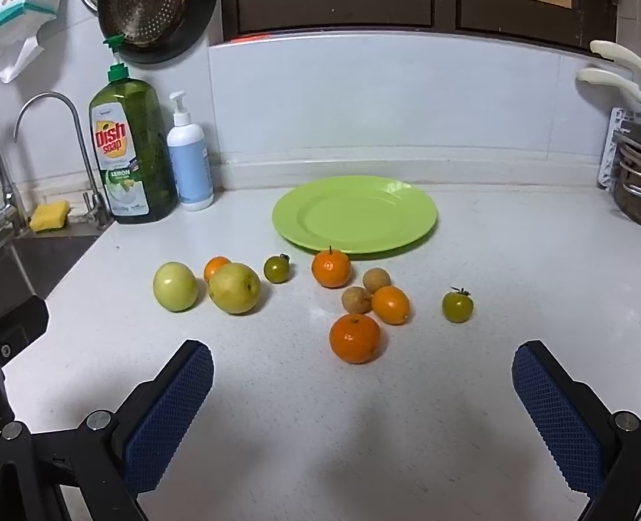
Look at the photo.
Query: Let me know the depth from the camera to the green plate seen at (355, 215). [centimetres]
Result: 49.8 cm
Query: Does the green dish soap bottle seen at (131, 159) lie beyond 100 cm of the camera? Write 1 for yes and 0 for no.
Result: 0
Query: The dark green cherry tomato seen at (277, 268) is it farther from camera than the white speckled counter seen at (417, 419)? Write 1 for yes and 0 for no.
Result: 1
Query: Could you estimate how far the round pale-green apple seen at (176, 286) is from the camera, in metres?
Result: 0.347 m
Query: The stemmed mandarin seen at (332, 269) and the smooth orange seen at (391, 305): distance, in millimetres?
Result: 76 mm
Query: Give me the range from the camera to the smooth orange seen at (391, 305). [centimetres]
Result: 31.8 cm
